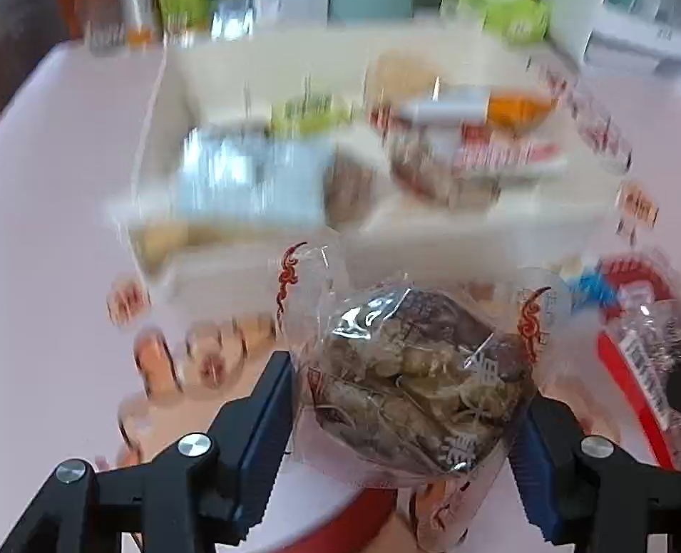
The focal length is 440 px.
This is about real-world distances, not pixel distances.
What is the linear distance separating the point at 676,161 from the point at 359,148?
1.304 feet

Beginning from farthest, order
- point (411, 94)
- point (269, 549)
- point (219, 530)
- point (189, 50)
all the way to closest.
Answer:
point (411, 94), point (189, 50), point (269, 549), point (219, 530)

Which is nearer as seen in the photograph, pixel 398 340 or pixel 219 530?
pixel 219 530

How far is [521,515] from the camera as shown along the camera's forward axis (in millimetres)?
223

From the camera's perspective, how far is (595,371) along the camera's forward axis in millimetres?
273

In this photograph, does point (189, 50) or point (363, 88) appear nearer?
point (189, 50)

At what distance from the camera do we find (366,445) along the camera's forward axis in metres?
0.10

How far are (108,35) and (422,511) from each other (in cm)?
64.9

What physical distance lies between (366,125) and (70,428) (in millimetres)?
361

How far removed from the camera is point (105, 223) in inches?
13.31

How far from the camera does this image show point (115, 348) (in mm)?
279

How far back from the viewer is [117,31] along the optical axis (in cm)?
48.1

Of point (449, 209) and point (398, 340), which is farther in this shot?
point (449, 209)

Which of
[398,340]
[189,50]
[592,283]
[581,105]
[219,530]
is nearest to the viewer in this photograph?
[219,530]

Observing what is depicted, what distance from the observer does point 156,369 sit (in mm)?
272

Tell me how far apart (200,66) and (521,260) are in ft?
1.06

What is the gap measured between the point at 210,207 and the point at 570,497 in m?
0.19

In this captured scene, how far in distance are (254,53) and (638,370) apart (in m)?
0.38

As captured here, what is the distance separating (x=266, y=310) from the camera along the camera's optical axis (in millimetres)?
283

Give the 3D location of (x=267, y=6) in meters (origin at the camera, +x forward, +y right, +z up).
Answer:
(0.499, -0.106, 0.355)

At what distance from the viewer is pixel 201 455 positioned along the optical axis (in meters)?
0.08

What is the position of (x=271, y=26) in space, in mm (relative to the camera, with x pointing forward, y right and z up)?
(522, -102, 336)

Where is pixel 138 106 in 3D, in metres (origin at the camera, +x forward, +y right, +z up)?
(0.427, -0.230, 0.184)
